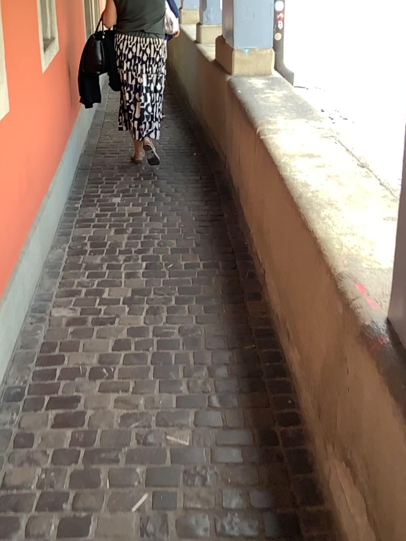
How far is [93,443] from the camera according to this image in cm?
225

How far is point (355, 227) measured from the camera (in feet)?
7.19

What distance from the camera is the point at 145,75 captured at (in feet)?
15.9

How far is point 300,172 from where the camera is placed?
272 centimetres

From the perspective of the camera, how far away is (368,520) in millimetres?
1669

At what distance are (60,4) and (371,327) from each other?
3.69 m

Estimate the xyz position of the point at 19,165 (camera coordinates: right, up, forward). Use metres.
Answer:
(-0.81, 0.46, 2.99)

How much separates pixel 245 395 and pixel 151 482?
0.54 metres

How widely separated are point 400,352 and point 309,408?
2.66ft

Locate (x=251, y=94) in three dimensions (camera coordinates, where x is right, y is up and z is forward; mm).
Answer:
(303, 1093, 4222)

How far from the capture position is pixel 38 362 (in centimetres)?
268

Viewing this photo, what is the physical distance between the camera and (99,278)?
338cm

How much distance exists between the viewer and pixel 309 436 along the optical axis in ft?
7.44

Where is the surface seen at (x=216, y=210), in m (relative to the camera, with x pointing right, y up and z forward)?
(0.08, 0.37, 4.22)

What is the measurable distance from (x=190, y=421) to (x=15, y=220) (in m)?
1.18

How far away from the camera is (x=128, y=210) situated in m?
4.22

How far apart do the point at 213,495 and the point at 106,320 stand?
44.6 inches

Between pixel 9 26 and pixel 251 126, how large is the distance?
150 cm
